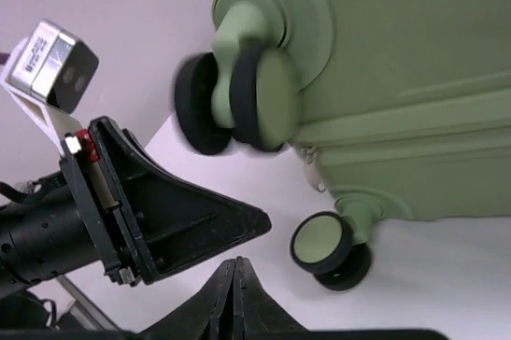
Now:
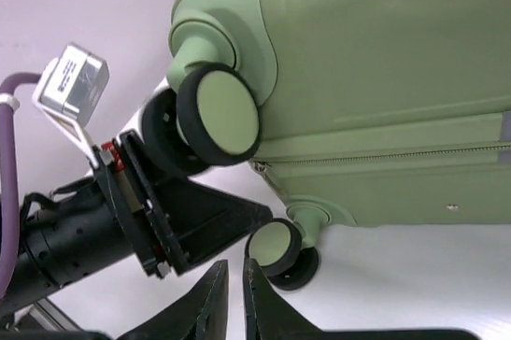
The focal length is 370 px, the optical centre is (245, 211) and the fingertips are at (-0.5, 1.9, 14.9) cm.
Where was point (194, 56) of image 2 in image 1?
[241, 26]
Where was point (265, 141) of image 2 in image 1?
[315, 123]
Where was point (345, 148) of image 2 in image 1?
[407, 127]
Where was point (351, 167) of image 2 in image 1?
[413, 150]
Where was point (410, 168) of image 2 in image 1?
[485, 149]
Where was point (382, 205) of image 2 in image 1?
[446, 195]
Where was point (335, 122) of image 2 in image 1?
[401, 96]
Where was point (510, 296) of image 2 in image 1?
out of view
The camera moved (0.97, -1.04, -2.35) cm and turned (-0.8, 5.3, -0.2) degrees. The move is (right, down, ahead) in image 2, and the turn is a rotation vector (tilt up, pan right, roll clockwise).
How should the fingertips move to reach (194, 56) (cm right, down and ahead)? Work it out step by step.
Same point in image 1: (241, 26)
Lens distortion: small
Without the rotation = (241, 26) rotated by (0.8, -5.3, 0.2) degrees = (207, 18)
Parallax in y = 18 - 56 = -38 px
Pixels from centre = 18 - 211 = -193 px
Depth = (focal length * move down - pixels from centre * move ahead) / parallax = (370 * (-1.04) - (-193) * (-2.35)) / (-38) = (-384.8 - 453.55) / (-38) = -838.35 / (-38) = 22.1 cm
Right of the camera = (x - centre x) * depth / focal length = (194 - 245) * 22.1 / 370 = -3.0 cm
Down from the camera = (y - centre y) * depth / focal length = (56 - 211) * 22.1 / 370 = -9.3 cm
Offset = (right, down, depth) - fingertips = (-3.0, -9.3, 22.1) - (-0.5, 1.9, 14.9) = (-2.5, -11.2, 7.2) cm
Between the fingers? no
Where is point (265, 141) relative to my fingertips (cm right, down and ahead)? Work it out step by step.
Same point in image 1: (315, 123)
Lens distortion: small
Without the rotation = (315, 123) rotated by (0.8, -5.3, 0.2) degrees = (281, 119)
Parallax in y = 119 - 141 = -22 px
Pixels from centre = 119 - 211 = -92 px
Depth = (focal length * move down - pixels from centre * move ahead) / parallax = (370 * (-1.04) - (-92) * (-2.35)) / (-22) = (-384.8 - 216.2) / (-22) = -601 / (-22) = 27.3 cm
Right of the camera = (x - centre x) * depth / focal length = (265 - 245) * 27.3 / 370 = 1.5 cm
Down from the camera = (y - centre y) * depth / focal length = (141 - 211) * 27.3 / 370 = -5.2 cm
Offset = (right, down, depth) - fingertips = (1.5, -5.2, 27.3) - (-0.5, 1.9, 14.9) = (2.0, -7.1, 12.4) cm
Between the fingers? no
